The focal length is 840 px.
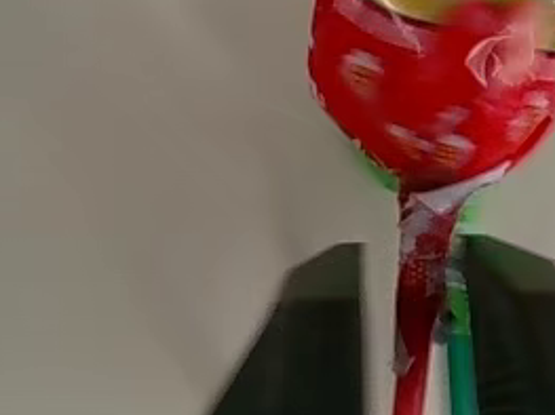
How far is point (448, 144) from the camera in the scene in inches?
3.35

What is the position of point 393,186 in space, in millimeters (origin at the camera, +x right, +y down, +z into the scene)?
(14, -3, 96)

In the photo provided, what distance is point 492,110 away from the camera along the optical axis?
8.3cm

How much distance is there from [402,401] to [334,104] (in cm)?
4.0

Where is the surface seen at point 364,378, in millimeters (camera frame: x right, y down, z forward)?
(7, 15, 71)

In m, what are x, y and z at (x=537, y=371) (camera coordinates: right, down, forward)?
(0.022, 0.014, 0.069)

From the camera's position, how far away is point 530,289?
78 mm

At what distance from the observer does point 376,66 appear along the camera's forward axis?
0.085 metres

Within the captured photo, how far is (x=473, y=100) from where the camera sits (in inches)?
3.23

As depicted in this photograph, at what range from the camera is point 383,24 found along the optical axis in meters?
0.084

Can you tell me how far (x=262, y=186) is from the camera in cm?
10.9

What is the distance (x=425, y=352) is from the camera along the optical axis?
4.01 inches

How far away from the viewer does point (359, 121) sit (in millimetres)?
90
